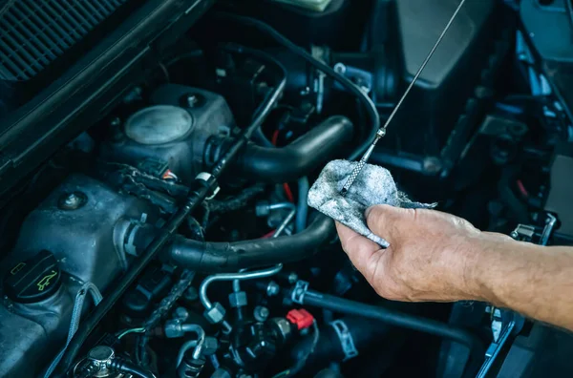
Tell me if the black rubber hose @ (399, 321) would slide into a 33mm opening without touching the sides.
Yep
Tell me if the ribbed hose @ (248, 250) would slide into a 17mm opening without touching the sides.
Nope
What is the true length of the hose clamp @ (345, 339), not its size in pixels? No need to be exact.
About 54mm
